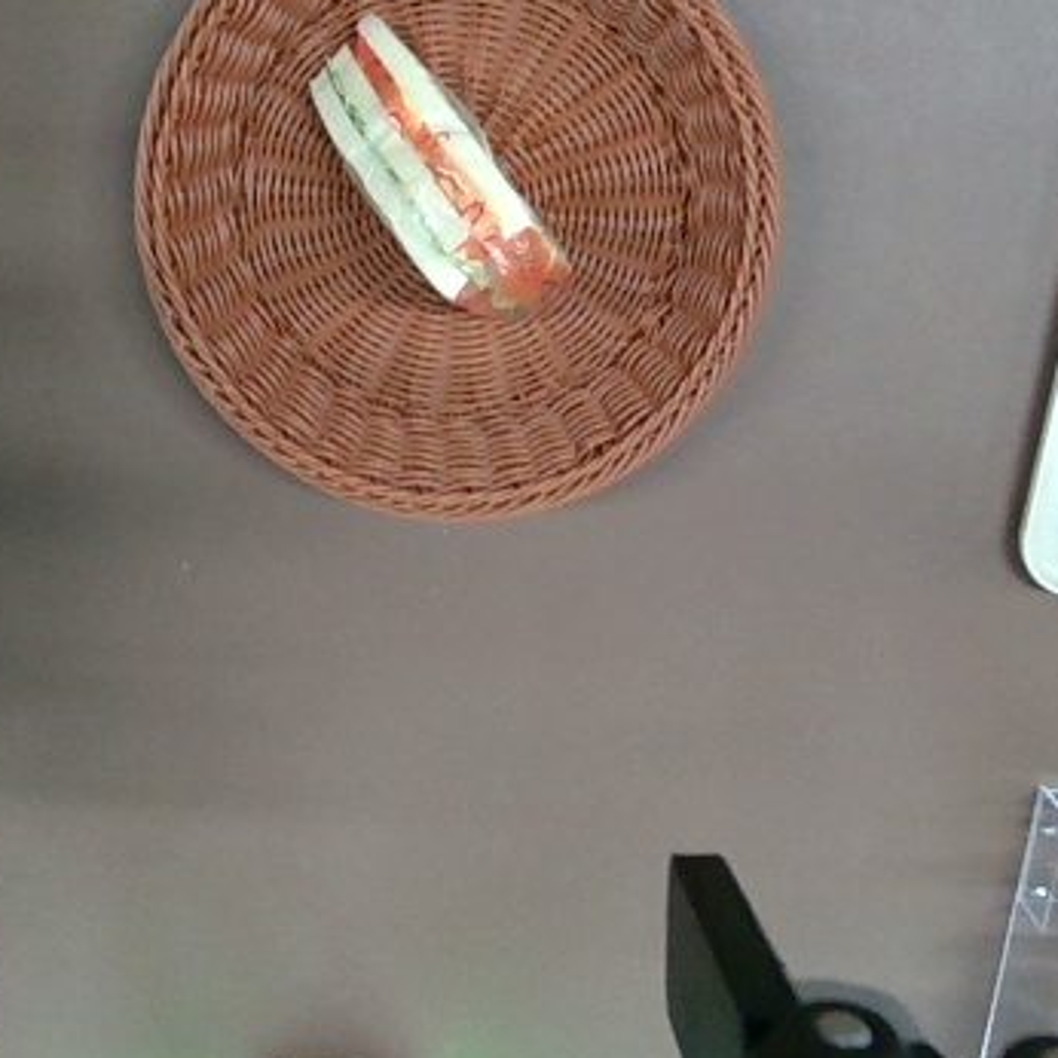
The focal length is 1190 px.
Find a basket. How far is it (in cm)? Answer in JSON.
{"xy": [249, 313], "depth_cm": 58.1}
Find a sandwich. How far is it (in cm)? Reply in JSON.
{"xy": [435, 166], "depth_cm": 51.4}
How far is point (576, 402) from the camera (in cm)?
59.4
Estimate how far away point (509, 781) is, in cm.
66.5
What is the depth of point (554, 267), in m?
0.529
